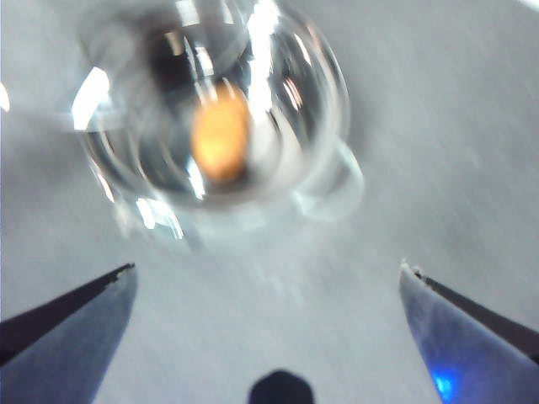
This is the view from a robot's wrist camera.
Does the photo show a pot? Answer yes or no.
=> yes
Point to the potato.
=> column 221, row 135
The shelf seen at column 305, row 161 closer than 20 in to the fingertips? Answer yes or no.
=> not in frame
